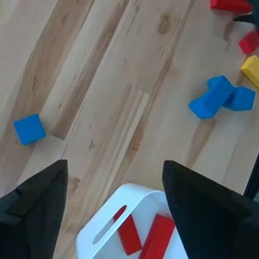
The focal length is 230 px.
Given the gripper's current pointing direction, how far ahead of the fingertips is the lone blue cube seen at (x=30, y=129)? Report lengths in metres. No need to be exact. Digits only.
0.17

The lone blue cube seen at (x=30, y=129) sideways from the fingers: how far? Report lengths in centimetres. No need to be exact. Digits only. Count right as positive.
-9

